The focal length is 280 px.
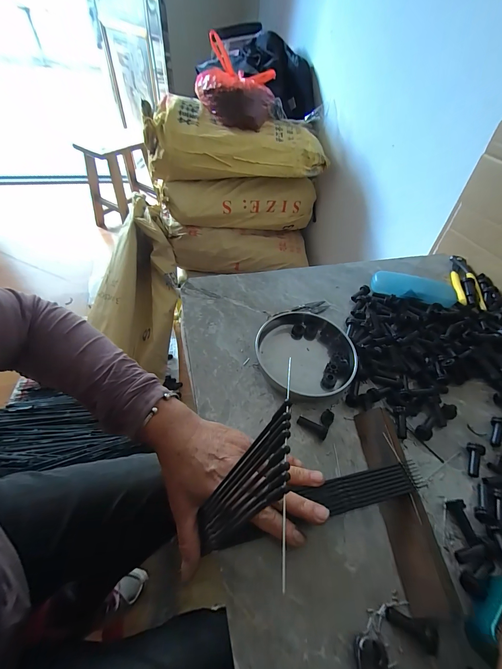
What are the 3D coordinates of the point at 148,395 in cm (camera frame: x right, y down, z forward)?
(-11.0, 6.3, 30.7)

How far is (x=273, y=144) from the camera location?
3.241ft

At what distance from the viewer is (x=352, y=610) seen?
25.2 cm

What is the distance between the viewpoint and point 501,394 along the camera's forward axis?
1.320ft

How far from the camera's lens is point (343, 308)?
0.494 metres

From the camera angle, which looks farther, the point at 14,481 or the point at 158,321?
the point at 158,321

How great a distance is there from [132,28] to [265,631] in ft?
9.296

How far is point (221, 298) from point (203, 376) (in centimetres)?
15.5

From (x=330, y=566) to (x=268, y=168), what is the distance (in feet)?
3.565

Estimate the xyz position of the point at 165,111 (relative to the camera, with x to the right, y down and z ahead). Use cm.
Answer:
(-30.1, -79.1, 97.9)

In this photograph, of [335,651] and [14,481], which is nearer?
[335,651]

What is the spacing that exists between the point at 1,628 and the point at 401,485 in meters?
0.446

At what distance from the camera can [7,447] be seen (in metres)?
0.907

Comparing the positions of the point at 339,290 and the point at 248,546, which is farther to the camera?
the point at 339,290

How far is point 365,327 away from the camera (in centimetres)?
45.1

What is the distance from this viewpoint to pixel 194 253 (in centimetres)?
118.3

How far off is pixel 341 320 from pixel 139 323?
899mm

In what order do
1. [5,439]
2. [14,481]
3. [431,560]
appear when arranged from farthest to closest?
[5,439]
[14,481]
[431,560]

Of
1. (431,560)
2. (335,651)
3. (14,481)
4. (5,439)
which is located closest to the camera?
(335,651)

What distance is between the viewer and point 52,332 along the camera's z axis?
308 millimetres

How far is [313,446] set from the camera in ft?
1.117

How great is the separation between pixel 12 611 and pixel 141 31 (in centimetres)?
264.8

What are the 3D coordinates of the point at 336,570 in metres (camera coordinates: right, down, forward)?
(0.081, 0.220, 0.271)
